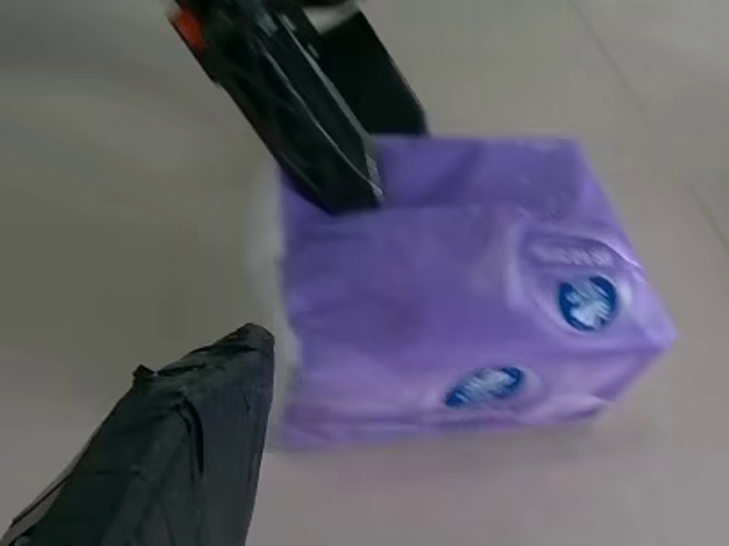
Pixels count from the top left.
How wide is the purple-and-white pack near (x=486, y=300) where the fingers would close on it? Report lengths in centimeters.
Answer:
11.1 centimeters
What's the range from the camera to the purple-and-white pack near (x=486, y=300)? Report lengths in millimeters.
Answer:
204 millimeters
